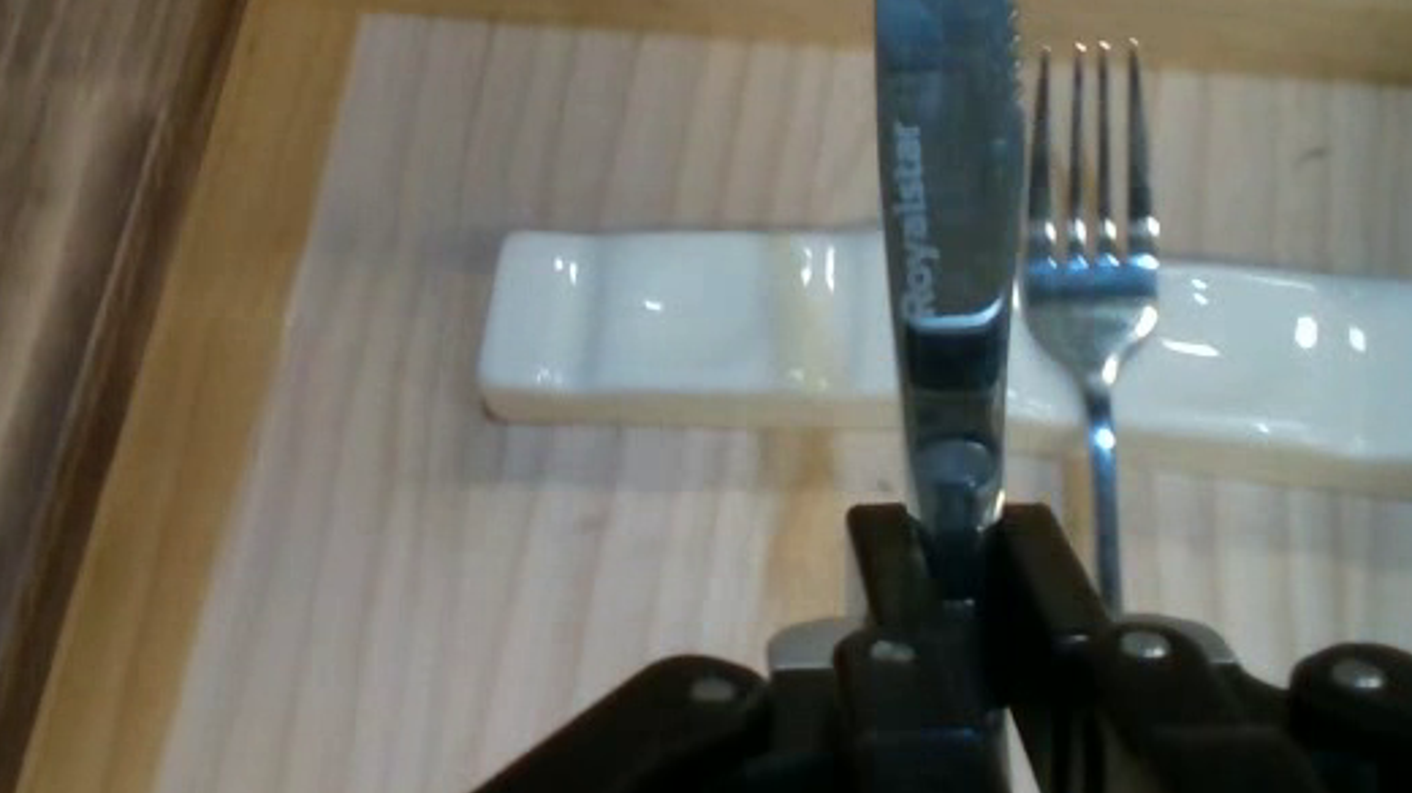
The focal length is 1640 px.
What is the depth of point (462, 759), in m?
0.370
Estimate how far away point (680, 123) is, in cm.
41.6
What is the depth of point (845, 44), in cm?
41.5
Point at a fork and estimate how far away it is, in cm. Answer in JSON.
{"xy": [1090, 305], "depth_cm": 36.0}
